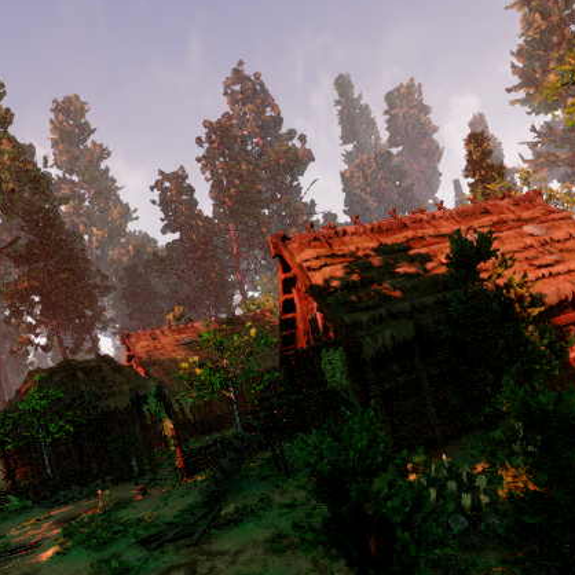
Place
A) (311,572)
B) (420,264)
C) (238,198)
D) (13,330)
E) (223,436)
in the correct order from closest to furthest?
(311,572)
(420,264)
(223,436)
(238,198)
(13,330)

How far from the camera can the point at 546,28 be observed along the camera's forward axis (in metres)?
76.3

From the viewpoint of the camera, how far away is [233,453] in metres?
13.0

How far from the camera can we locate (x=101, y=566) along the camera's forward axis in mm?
9654

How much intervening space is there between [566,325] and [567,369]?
1.52 m

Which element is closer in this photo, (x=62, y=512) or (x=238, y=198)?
(x=62, y=512)

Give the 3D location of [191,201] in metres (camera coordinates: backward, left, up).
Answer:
(-77.41, 15.86, 13.82)

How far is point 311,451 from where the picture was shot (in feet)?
11.4

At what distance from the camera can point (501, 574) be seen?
22.5 feet

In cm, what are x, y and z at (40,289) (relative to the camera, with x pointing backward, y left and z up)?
(-5619, 3038, -67)

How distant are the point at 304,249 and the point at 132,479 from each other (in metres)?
13.0

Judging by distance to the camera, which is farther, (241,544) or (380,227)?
(380,227)

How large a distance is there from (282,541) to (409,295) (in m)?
8.37

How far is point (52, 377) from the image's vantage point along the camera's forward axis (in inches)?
940

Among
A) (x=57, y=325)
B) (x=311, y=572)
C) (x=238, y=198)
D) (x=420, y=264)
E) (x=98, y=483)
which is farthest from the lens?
(x=238, y=198)

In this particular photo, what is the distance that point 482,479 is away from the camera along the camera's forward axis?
27.4 ft

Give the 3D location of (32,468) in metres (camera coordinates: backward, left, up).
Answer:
(-22.89, 13.55, -9.71)

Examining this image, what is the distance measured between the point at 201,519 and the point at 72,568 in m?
3.20

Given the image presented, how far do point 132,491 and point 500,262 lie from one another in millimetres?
15332

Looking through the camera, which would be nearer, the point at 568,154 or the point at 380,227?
the point at 380,227

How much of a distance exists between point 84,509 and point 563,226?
21.5 metres

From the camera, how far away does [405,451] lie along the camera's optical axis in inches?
129

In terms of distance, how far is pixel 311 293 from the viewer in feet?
47.2
